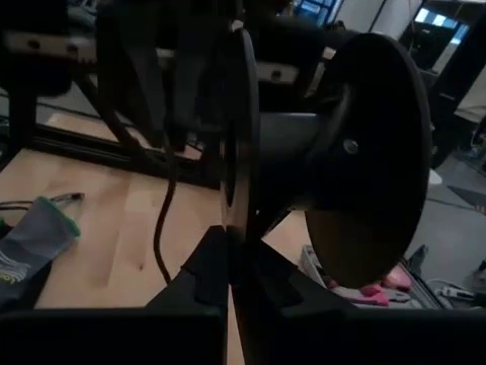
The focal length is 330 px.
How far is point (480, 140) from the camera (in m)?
4.726
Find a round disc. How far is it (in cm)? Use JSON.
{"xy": [363, 213], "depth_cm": 10.6}
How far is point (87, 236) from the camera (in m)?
0.459
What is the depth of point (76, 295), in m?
0.376
